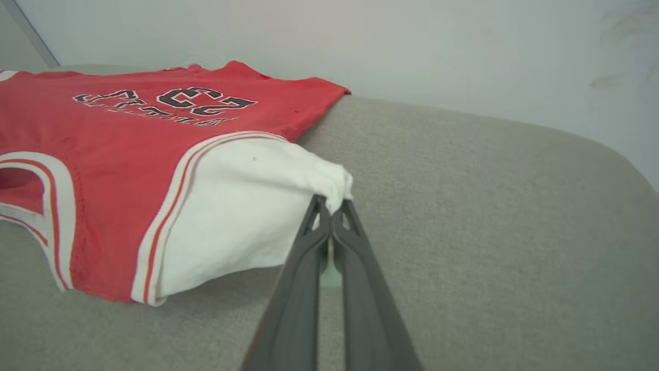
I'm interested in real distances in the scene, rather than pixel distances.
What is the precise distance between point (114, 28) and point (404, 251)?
2.922ft

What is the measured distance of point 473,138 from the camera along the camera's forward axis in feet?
1.00

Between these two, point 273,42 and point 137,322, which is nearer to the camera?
point 137,322

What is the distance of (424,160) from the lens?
27.1cm

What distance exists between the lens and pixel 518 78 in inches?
17.08

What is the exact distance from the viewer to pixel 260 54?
556 mm

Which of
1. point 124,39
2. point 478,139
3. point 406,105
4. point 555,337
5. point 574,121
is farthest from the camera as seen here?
point 124,39

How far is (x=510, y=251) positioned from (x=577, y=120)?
434 mm

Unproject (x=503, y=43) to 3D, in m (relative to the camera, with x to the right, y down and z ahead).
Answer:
(0.293, -0.232, 0.408)

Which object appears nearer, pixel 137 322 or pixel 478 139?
pixel 137 322

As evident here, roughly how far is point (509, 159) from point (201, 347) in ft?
1.11

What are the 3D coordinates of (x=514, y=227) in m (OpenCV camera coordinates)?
(0.163, 0.040, 0.215)

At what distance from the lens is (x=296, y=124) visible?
0.29m

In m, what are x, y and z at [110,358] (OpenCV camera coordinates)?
(-0.139, 0.114, 0.152)

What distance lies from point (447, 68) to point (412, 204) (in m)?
0.36

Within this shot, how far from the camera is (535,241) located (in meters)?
0.21

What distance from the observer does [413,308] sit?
0.17 meters

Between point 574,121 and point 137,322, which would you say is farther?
point 574,121

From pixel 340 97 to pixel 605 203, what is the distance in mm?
336

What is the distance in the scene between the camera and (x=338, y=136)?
0.30 m

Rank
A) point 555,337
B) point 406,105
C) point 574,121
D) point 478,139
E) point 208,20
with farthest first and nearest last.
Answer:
point 208,20 > point 574,121 > point 406,105 > point 478,139 > point 555,337

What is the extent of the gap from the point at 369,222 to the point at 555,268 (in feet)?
0.49

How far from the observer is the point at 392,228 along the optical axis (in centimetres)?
21.0
